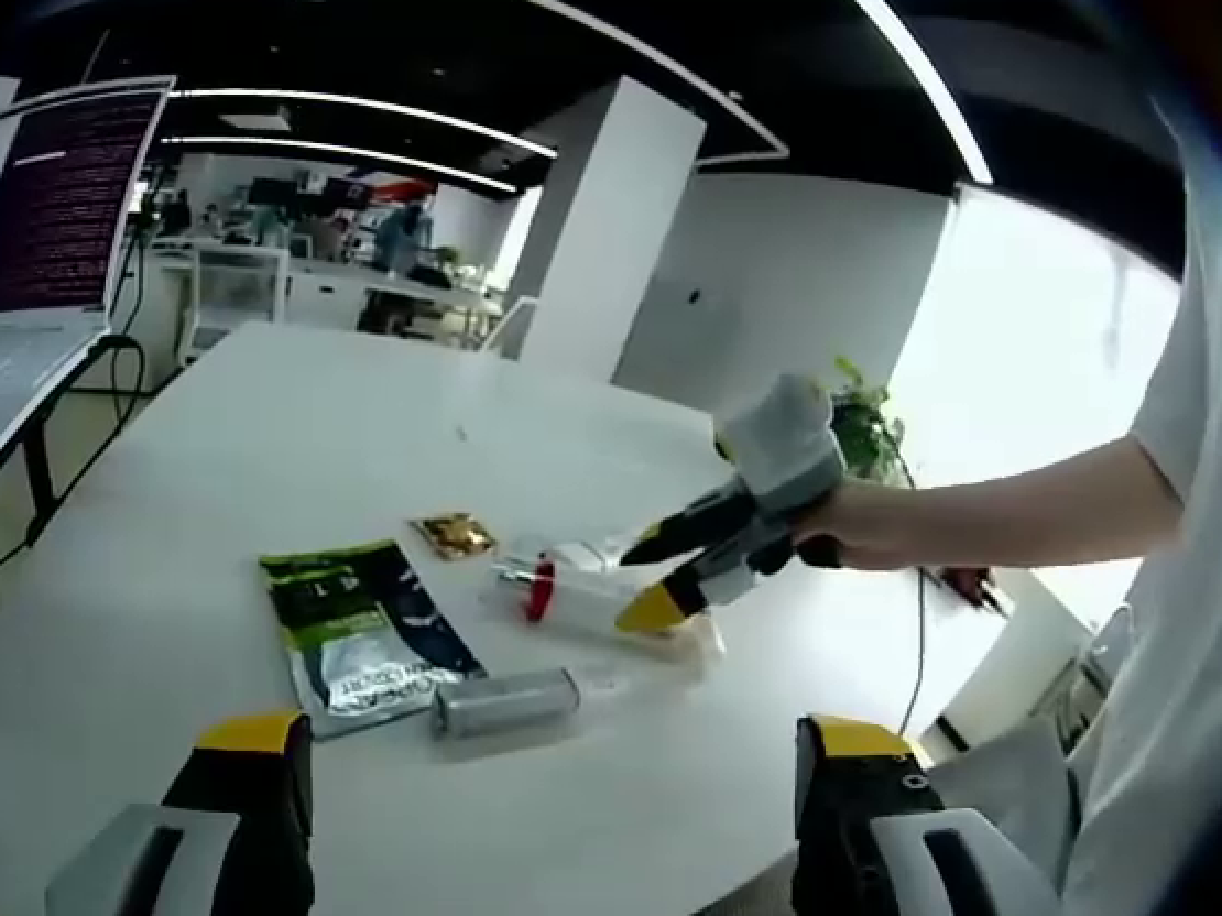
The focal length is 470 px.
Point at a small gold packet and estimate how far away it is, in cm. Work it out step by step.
Location: (459, 536)
Endpoints: (423, 536), (492, 536)
Size in the image = 492 - 423 = 69 px
Actual size ≈ 6.5 cm
Depth = focal length × actual size / size in the image = 470 × 6.5 / 69 = 44.3 cm
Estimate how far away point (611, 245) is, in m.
2.667
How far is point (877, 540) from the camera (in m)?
0.243
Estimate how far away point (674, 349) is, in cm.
346.9
